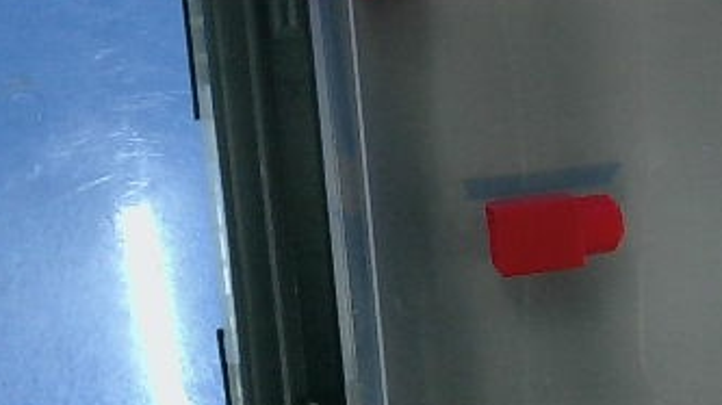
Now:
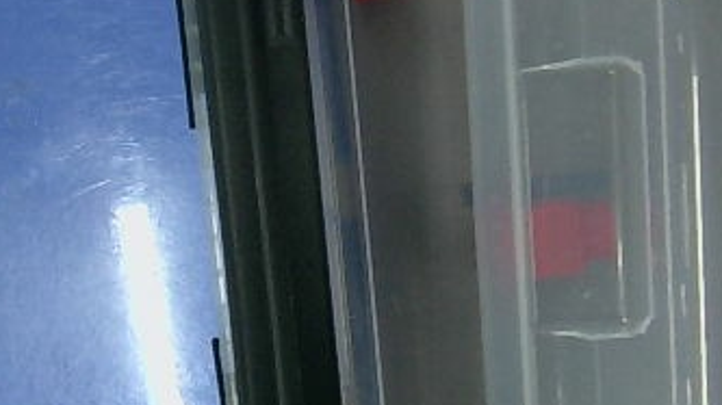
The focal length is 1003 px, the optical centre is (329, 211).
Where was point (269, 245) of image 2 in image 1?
[274, 236]
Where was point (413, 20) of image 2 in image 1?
[416, 15]
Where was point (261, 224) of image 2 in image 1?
[265, 214]
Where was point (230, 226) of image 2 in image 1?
[235, 216]
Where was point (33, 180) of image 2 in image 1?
[37, 175]
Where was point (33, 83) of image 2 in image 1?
[37, 78]
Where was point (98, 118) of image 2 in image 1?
[102, 113]
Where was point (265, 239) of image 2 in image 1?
[270, 229]
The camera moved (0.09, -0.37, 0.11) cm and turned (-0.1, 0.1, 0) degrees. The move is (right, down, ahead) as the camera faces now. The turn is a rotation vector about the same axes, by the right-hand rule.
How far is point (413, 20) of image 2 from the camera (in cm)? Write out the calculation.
Same point in image 1: (416, 15)
Lens distortion: small
Corrected for the turn = (416, 15) rotated by (0.1, -0.1, 0) degrees = (414, 13)
Parallax in y = 13 - 20 = -7 px, too small to triangulate
Depth by eye ≈ 46.4 cm
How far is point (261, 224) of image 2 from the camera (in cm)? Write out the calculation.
Same point in image 1: (265, 214)
Lens distortion: small
Corrected for the turn = (265, 214) rotated by (0.1, -0.1, 0) degrees = (263, 212)
Parallax in y = 212 - 224 = -12 px
Pixels from centre = 212 - 211 = 1 px
Depth = (focal length · move down - pixels from centre · move ahead) / parallax = (1003 · (-0.37) - 1 · 0.11) / (-12) = (-371.11 - 0.11) / (-12) = -371.22 / (-12) = 30.9 cm
